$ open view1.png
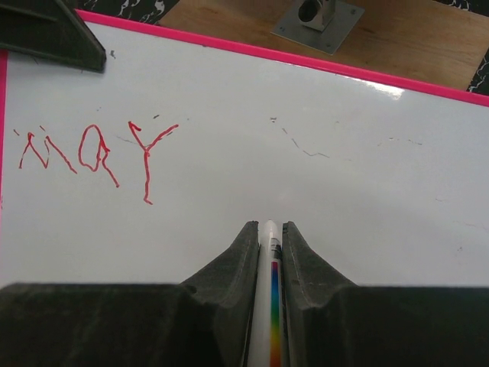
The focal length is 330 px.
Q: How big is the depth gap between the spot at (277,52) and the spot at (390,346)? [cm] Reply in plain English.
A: Around 16.3 cm deeper.
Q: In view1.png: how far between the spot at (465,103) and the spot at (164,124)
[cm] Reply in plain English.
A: My estimate is 17.8 cm.
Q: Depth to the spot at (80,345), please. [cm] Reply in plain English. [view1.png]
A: Its depth is about 3.2 cm.
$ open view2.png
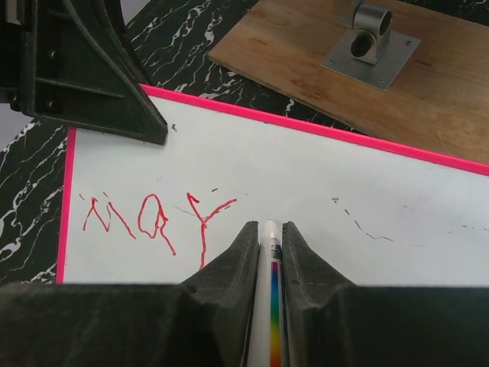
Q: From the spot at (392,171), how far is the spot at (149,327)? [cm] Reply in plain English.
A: About 17.1 cm, straight-line.
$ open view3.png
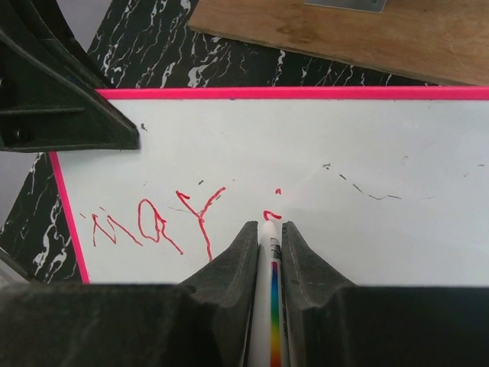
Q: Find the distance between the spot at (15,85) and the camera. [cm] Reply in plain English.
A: Depth: 20.1 cm.
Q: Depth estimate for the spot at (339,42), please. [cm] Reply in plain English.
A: Maybe 37.6 cm.
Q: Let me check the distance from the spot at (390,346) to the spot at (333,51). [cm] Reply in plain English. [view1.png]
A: Looks like 46.2 cm.
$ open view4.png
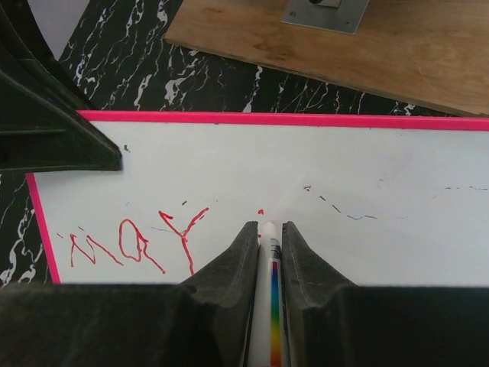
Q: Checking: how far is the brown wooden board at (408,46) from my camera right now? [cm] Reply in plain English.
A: About 35.1 cm from the camera.
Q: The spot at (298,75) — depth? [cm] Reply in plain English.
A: Close to 40.6 cm.
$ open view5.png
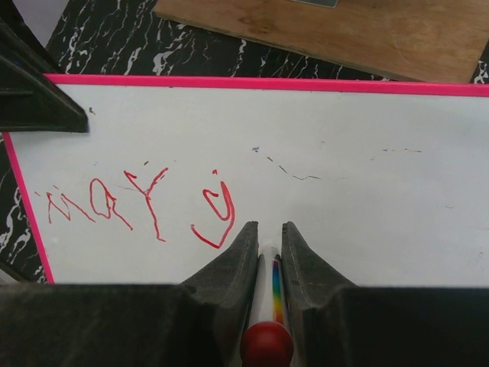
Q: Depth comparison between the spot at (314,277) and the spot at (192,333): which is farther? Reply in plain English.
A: That would be the spot at (314,277).
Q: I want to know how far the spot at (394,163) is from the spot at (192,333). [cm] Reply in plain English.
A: I get 16.0 cm.
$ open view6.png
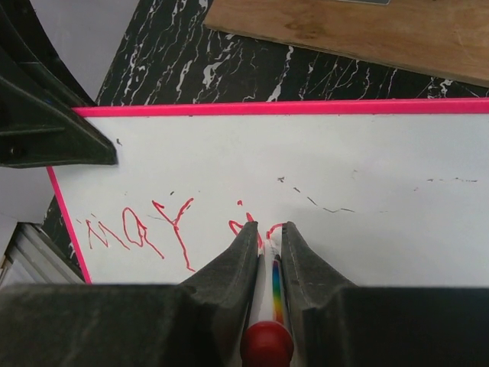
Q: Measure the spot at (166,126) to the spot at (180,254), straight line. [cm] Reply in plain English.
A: I get 8.7 cm.
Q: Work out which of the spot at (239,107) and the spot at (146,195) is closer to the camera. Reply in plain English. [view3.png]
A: That's the spot at (239,107).
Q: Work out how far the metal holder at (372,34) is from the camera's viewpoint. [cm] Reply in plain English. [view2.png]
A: Depth: 39.2 cm.
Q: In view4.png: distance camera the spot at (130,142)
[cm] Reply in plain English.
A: About 20.0 cm.
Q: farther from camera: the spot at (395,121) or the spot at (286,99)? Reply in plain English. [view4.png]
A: I'd go with the spot at (286,99).
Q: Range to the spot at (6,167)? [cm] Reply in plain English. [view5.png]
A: Depth: 56.9 cm.
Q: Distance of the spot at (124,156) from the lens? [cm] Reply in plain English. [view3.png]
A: It's 21.3 cm away.
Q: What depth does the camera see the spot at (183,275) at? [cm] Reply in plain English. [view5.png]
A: That's 24.0 cm.
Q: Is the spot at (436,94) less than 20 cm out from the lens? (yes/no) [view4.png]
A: No
